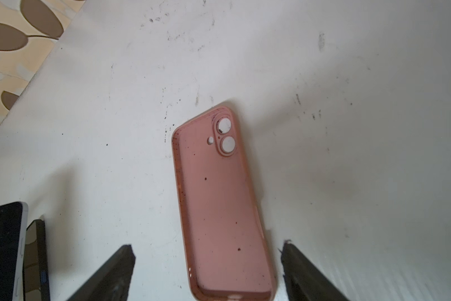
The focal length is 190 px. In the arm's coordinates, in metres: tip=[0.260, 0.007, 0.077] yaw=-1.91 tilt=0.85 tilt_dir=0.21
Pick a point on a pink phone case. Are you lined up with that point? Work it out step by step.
Pink phone case: pixel (227, 255)
Where the gripper would land if lowered vertically: (248, 233)
Error right in the image ≈ -0.020 m
Error up in the image ≈ -0.018 m
Image right, in the arm's axes = (cos(yaw), sin(yaw)) = (cos(-1.91), sin(-1.91)) = (-0.333, -0.943)
Image up, in the arm's axes = (-sin(yaw), cos(yaw)) = (0.943, -0.333)
Move = error right × image right + error up × image up = -0.020 × (-0.333, -0.943) + (-0.018) × (0.943, -0.333) = (-0.010, 0.025) m
New position = tip + move = (0.260, 0.007) + (-0.010, 0.025) = (0.250, 0.032) m
Distance to move = √((-0.010)² + 0.025²) = 0.027 m
Lined up (within 0.02 m)? 0.027 ≥ 0.02, so no
